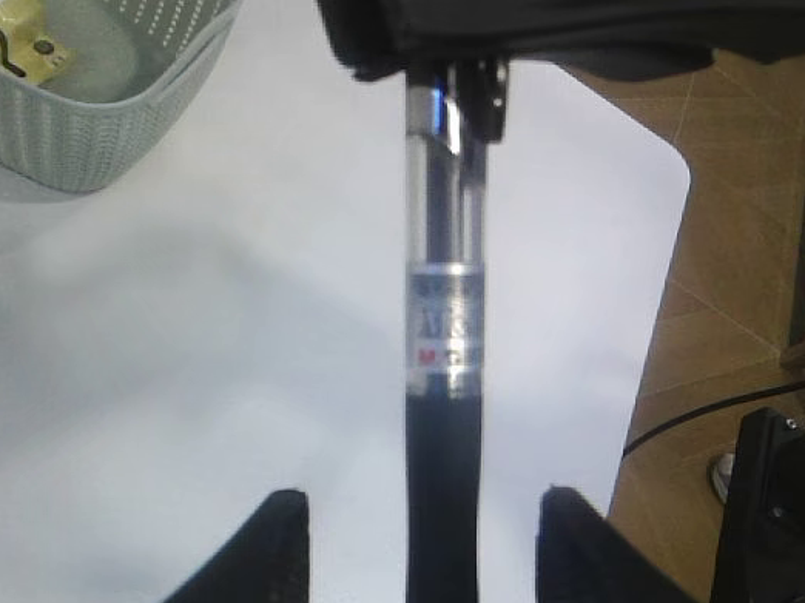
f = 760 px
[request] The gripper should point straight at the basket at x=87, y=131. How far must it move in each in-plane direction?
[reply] Left by 6.1 inches, up by 1.5 inches.
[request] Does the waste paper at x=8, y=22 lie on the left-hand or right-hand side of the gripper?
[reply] Left.
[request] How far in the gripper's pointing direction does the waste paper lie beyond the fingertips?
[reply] 14.3 inches.
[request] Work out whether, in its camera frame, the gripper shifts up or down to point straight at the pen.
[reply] Up.
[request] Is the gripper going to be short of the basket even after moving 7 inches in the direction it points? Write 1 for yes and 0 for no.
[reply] 1
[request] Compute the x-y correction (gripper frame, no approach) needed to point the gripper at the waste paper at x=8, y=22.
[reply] Left by 9.1 inches, up by 3.4 inches.
